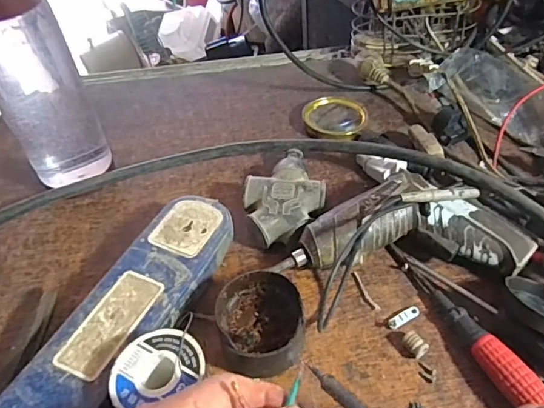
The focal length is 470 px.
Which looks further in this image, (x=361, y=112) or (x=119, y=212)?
(x=361, y=112)

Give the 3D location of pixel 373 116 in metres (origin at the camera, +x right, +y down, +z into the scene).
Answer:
(0.111, -0.095, 0.496)

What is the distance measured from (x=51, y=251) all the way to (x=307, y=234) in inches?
8.42

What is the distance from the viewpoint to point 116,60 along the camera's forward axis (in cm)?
138.9

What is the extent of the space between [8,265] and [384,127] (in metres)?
0.364

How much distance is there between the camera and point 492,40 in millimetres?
511

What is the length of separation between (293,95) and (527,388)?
14.57 inches

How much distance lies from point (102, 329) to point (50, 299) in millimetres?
67

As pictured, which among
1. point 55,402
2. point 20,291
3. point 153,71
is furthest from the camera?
point 153,71

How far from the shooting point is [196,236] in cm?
36.3

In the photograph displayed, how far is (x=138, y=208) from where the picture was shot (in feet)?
1.406

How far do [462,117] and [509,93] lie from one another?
0.069 metres

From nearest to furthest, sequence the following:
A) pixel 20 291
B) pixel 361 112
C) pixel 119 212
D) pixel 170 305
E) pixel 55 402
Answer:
pixel 55 402, pixel 170 305, pixel 20 291, pixel 119 212, pixel 361 112

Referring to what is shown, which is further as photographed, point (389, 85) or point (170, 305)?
point (389, 85)

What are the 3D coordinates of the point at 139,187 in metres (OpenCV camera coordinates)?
(-0.122, -0.017, 0.445)

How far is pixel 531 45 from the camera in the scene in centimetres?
49.0

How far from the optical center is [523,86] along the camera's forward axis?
0.454 m

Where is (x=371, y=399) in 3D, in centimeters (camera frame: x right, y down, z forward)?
(6.5, 12.5, 30.6)

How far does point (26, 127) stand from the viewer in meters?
0.375

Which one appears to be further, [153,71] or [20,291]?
[153,71]

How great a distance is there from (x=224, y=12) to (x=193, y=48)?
0.246 m

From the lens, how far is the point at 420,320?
1.116 ft

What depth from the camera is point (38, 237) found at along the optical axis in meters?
0.411
